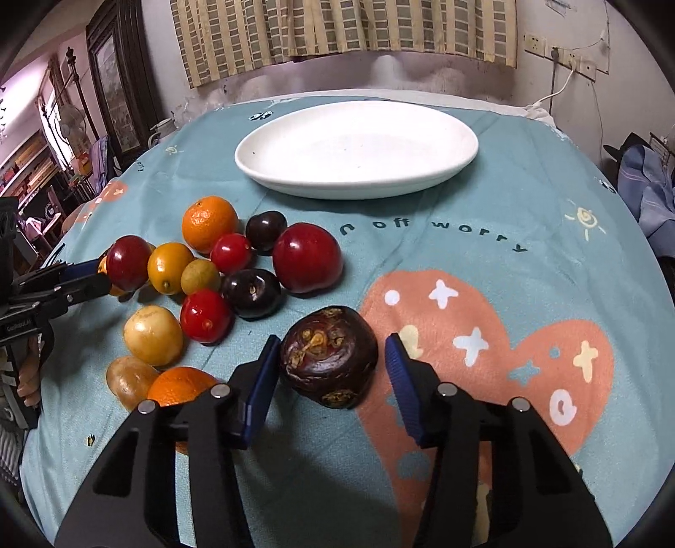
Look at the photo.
proximity winner the point at (409, 339) vs the point at (214, 246) - The point at (409, 339)
true distance the point at (409, 339) to the point at (441, 131) - 0.26m
distance camera to the point at (206, 100) - 1.06m
more distant of the point at (384, 475) / the point at (545, 170) - The point at (545, 170)
Euclidean the point at (206, 100)–the point at (426, 245) - 1.52m
closer: the point at (441, 131) or the point at (426, 245) - The point at (426, 245)
estimated 3D distance, the point at (545, 170) to the point at (214, 246) - 0.32m
